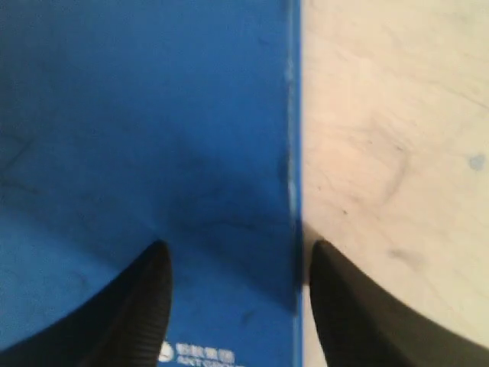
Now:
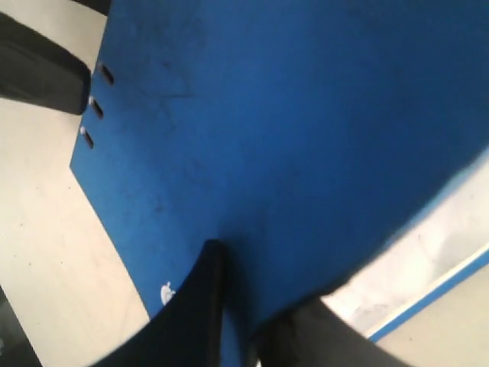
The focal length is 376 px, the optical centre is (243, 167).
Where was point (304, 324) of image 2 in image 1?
on the gripper
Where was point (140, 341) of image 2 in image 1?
on the gripper
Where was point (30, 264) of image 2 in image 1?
out of view
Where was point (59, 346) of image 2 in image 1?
out of view
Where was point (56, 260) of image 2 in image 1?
out of view
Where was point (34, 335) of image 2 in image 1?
out of view
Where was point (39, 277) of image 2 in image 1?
out of view
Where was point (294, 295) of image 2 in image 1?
on the gripper
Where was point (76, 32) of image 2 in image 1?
out of view
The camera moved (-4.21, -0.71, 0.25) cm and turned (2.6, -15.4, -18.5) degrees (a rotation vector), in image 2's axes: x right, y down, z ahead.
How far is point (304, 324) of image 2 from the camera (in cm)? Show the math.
Same point in image 1: it moves with the camera, so can't triangulate
Estimated depth ≈ 7.3 cm
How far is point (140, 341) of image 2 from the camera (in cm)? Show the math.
Same point in image 1: it moves with the camera, so can't triangulate
Estimated depth ≈ 6.7 cm
